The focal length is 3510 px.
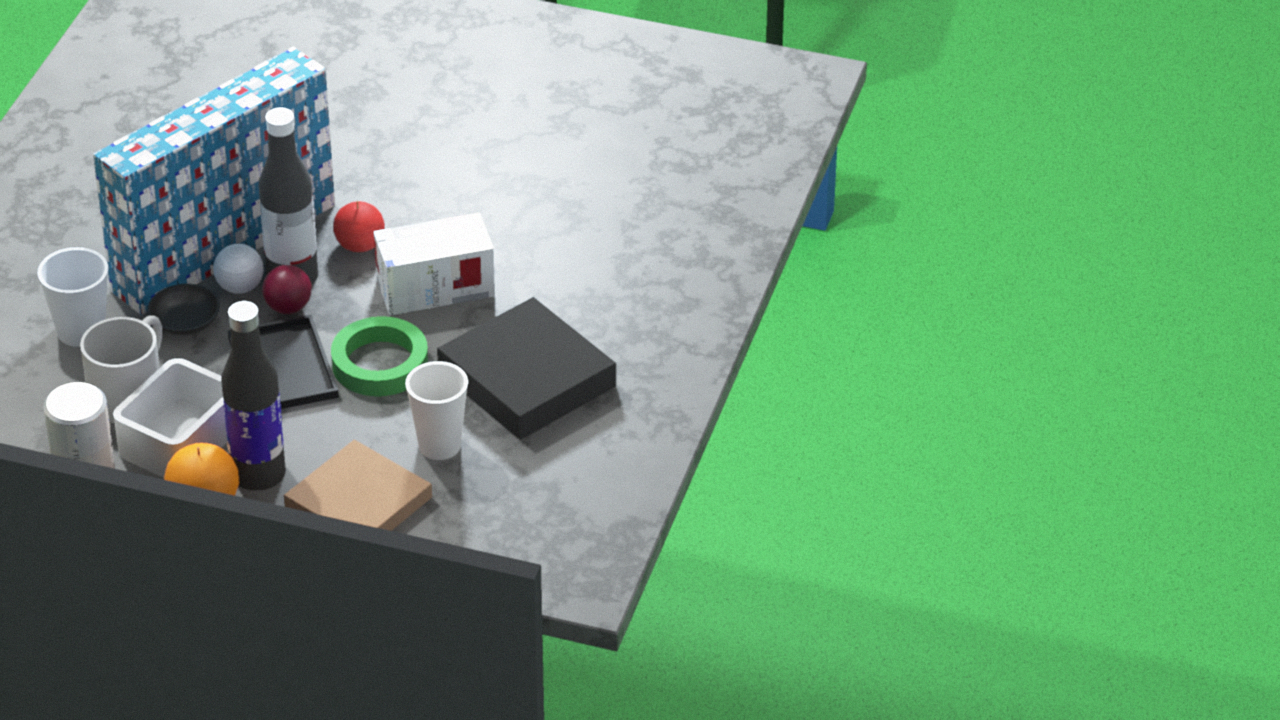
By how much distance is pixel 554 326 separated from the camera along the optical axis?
3.94 metres

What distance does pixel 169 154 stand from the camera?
12.811ft

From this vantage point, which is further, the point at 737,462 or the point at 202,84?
the point at 737,462

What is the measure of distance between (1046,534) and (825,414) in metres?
0.40

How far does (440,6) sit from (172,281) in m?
0.63

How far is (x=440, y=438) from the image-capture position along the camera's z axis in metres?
3.80

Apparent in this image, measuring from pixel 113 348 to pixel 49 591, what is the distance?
53.6 cm

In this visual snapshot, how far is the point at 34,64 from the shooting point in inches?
231.62

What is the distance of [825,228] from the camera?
5557 millimetres

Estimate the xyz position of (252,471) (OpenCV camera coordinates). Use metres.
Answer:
(-0.416, 0.120, 3.774)

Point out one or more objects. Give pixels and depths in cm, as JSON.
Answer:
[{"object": "ball", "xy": [238, 268], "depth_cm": 399.7}]

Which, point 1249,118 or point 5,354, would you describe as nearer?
point 5,354

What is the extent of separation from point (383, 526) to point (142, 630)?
1.275 feet

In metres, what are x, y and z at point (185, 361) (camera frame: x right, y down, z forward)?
(-0.500, 0.002, 3.863)

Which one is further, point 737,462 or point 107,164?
point 737,462

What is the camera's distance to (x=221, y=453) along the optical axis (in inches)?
147.24

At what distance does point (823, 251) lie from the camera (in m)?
5.53

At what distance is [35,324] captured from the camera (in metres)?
3.99
